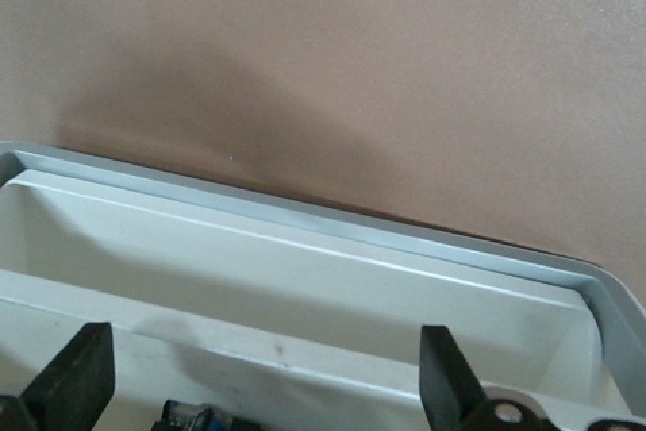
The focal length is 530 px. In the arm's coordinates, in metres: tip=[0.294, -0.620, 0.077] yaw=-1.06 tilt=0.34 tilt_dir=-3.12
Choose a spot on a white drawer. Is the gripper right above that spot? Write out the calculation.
White drawer: pixel (269, 273)
Spot straight below the gripper: (267, 355)
Error right in the image ≈ -0.013 m
Error up in the image ≈ -0.011 m (as if seen from straight overhead; perspective puts the point's pixel above the landing spot)
Image right, in the arm's axes = (cos(yaw), sin(yaw)) = (cos(-1.06), sin(-1.06)) = (0.489, -0.872)
Image up, in the arm's axes = (-sin(yaw), cos(yaw)) = (0.872, 0.489)
Move = error right * image right + error up * image up = -0.013 * (0.489, -0.872) + (-0.011) * (0.872, 0.489) = (-0.016, 0.006) m
New position = tip + move = (0.294, -0.620) + (-0.016, 0.006) = (0.278, -0.614) m
Distance to move = sqrt((-0.016)^2 + 0.006^2) = 0.017 m
Lined up (within 0.02 m)? 0.017 < 0.02, so yes
